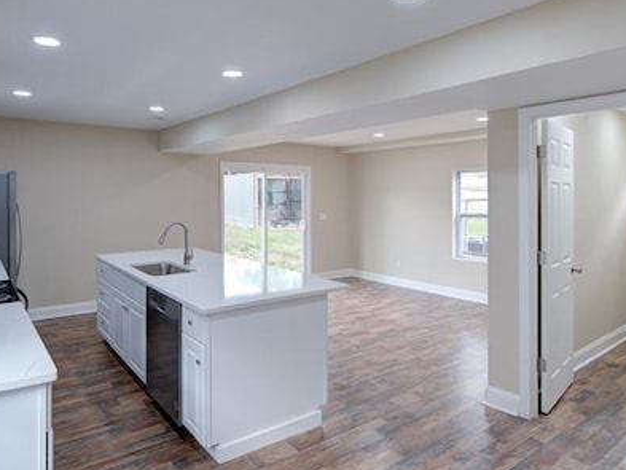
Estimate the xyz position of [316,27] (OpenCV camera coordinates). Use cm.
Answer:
(1, -112, 234)

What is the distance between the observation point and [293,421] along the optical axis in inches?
113

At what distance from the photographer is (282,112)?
364cm

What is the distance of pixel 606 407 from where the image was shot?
3.67 meters

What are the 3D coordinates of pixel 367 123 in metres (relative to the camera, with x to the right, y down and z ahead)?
(0.41, -0.92, 3.65)

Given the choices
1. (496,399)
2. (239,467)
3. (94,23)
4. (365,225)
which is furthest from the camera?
(365,225)

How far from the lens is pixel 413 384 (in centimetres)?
379

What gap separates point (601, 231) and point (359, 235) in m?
4.03

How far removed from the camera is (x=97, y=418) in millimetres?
2863

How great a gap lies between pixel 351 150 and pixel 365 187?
2.30ft

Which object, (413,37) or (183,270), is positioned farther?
(183,270)

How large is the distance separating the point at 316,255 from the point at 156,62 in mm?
5341

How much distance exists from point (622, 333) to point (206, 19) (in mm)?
5214

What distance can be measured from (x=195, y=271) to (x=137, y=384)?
1.01 m

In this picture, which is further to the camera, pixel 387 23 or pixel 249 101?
pixel 249 101

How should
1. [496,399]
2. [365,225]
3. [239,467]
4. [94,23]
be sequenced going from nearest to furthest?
[94,23] → [239,467] → [496,399] → [365,225]

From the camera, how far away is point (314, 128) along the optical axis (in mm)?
3913

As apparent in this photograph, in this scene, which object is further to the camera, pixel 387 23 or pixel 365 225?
pixel 365 225

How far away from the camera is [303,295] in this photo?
9.17 ft

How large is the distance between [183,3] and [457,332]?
4.47 metres

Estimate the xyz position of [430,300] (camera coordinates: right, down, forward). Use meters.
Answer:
(1.59, 0.89, 6.71)

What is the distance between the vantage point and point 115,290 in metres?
3.64

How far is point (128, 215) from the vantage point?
218 inches
